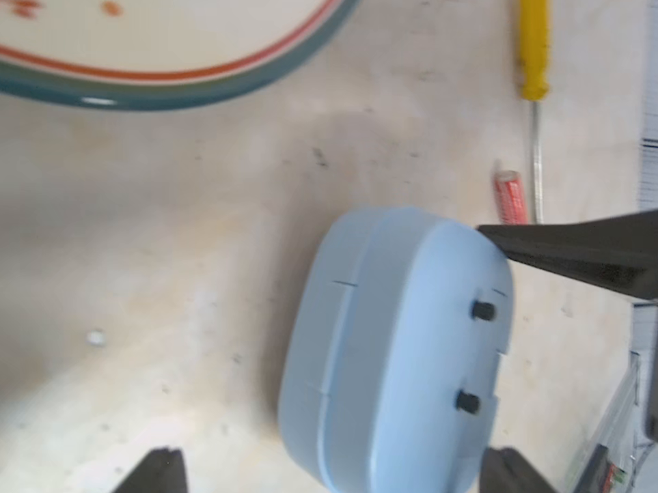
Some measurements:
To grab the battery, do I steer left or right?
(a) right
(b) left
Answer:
a
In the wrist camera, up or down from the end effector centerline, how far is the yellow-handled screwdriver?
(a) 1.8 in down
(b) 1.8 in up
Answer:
b
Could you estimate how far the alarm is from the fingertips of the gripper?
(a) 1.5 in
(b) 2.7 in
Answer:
a
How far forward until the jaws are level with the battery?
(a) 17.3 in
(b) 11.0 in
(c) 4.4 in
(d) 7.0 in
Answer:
d
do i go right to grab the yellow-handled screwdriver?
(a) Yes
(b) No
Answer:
a
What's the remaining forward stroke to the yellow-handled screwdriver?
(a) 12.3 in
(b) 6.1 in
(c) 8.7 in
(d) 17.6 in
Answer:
c
